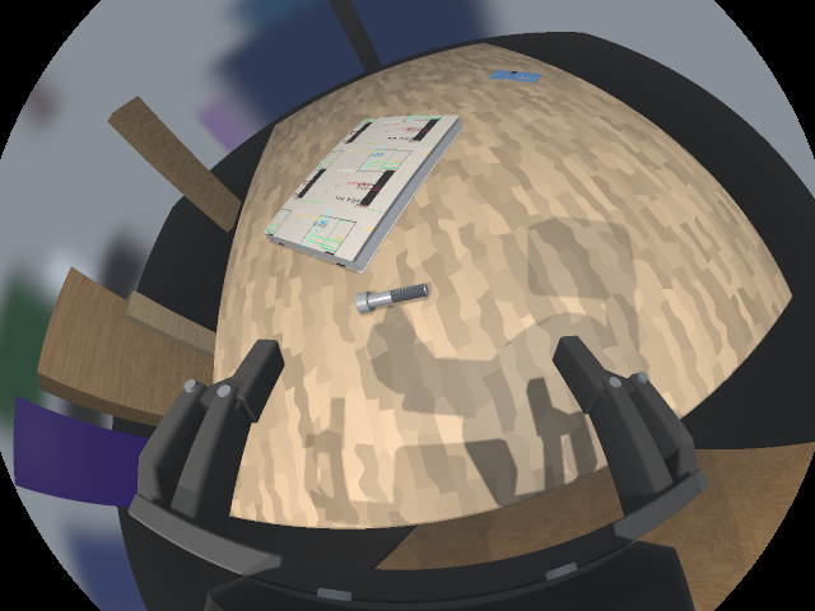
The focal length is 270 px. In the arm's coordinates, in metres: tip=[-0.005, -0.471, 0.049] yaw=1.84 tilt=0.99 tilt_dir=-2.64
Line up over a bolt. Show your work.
Bolt: pixel (389, 297)
Where the gripper would land, going straight down: (456, 386)
Offset right in the image: about -0.042 m
Offset up in the image: about 0.063 m
Image right, in the arm's axes = (cos(yaw), sin(yaw)) = (cos(1.84), sin(1.84)) = (-0.266, 0.964)
Image up, in the arm's axes = (-sin(yaw), cos(yaw)) = (-0.964, -0.266)
Move = offset right * image right + offset up * image up = -0.042 * (-0.266, 0.964) + 0.063 * (-0.964, -0.266) = (-0.050, -0.057) m
Goal = tip + move = (-0.005, -0.471) + (-0.050, -0.057) = (-0.055, -0.528) m
Length of the move = sqrt((-0.050)^2 + (-0.057)^2) = 0.076 m
Already lined up (within 0.02 m)? 0.076 >= 0.02, so no
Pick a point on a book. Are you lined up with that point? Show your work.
Book: pixel (363, 189)
Where the gripper would land, going straight down: (456, 386)
Offset right in the image: about -0.069 m
Offset up in the image: about 0.183 m
Image right, in the arm's axes = (cos(yaw), sin(yaw)) = (cos(1.84), sin(1.84)) = (-0.266, 0.964)
Image up, in the arm's axes = (-sin(yaw), cos(yaw)) = (-0.964, -0.266)
Move = offset right * image right + offset up * image up = -0.069 * (-0.266, 0.964) + 0.183 * (-0.964, -0.266) = (-0.158, -0.115) m
Goal = tip + move = (-0.005, -0.471) + (-0.158, -0.115) = (-0.163, -0.586) m
Length of the move = sqrt((-0.158)^2 + (-0.115)^2) = 0.195 m
Lined up (within 0.02 m)? 0.195 >= 0.02, so no
